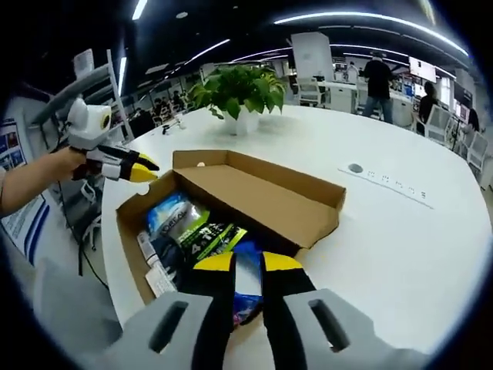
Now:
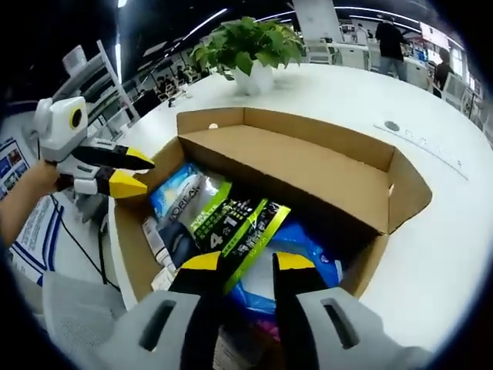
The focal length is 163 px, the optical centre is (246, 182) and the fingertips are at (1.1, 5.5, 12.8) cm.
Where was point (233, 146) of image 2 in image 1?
[214, 185]
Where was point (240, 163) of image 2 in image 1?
[217, 199]
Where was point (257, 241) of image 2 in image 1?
[223, 250]
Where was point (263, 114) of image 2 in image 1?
[242, 158]
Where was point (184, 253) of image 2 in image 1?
[171, 257]
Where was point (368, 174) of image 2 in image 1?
[315, 210]
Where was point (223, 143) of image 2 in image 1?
[207, 181]
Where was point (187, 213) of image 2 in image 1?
[175, 230]
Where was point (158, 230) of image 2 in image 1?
[150, 241]
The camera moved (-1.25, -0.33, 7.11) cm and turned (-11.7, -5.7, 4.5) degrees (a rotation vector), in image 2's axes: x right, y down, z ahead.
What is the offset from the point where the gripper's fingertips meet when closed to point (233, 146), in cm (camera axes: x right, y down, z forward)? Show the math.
Same point in image 1: (214, 185)
Lens distortion: small
Corrected for the turn = (214, 185) rotated by (11.7, 5.7, -4.5) degrees = (229, 153)
Parallax in y = 153 − 146 = 7 px, too small to triangulate
Estimated depth ≈ 19.2 cm
Right of the camera ≈ -1.7 cm
Down from the camera ≈ -4.3 cm
Offset = (right, down, depth) − fingertips = (-1.7, -4.3, 19.2) − (1.1, 5.5, 12.8) = (-2.8, -9.8, 6.4) cm
Between the fingers? no
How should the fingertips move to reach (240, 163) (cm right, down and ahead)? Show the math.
Same point in image 1: (217, 199)
Lens distortion: small
Corrected for the turn = (217, 199) rotated by (11.7, 5.7, -4.5) degrees = (234, 167)
Parallax in x = 234 − 240 = -6 px, too small to triangulate
Estimated depth ≈ 15.0 cm
Right of the camera = (x − centre x) × depth / focal length = (240 − 246) × 15.0 / 163 = -0.6 cm
Down from the camera = (y − centre y) × depth / focal length = (163 − 182) × 15.0 / 163 = -1.7 cm
Offset = (right, down, depth) − fingertips = (-0.6, -1.7, 15.0) − (1.1, 5.5, 12.8) = (-1.7, -7.2, 2.2) cm
Between the fingers? no
